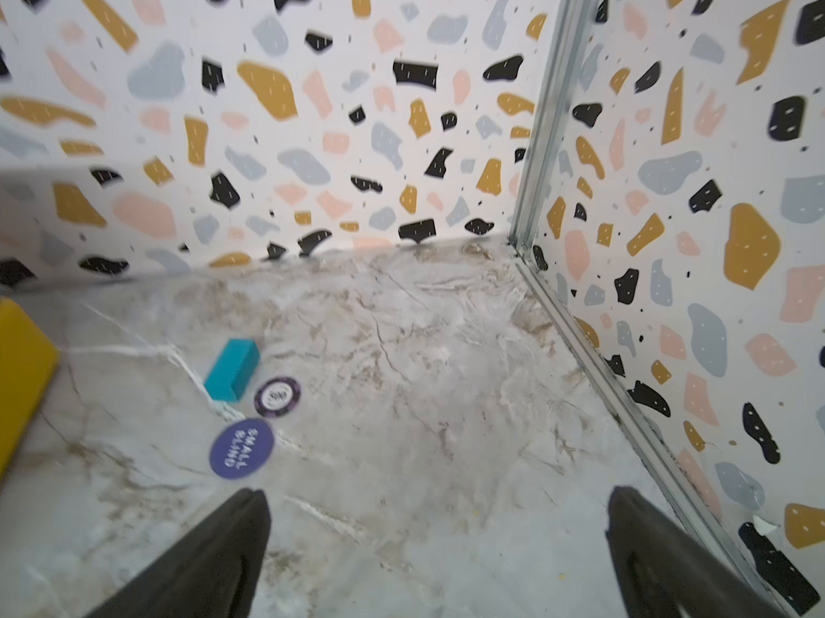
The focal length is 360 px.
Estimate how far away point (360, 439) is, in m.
0.312
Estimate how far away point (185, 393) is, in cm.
33.1
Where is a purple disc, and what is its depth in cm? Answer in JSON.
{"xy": [241, 451], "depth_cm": 29.5}
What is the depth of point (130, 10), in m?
0.317
